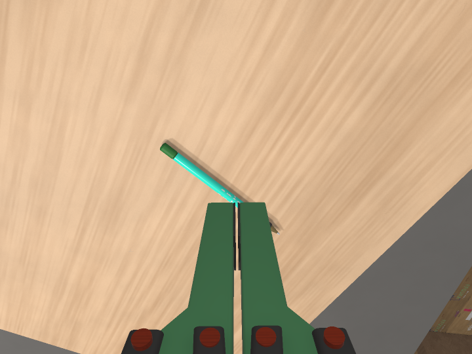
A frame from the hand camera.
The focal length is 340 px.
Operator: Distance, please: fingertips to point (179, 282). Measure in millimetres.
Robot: approx. 247 mm
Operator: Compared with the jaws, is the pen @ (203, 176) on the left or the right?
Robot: left
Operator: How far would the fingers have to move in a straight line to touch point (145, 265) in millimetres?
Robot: approx. 240 mm
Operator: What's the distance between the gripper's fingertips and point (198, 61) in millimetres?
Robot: approx. 141 mm
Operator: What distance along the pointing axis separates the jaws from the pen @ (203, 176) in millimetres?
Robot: approx. 132 mm
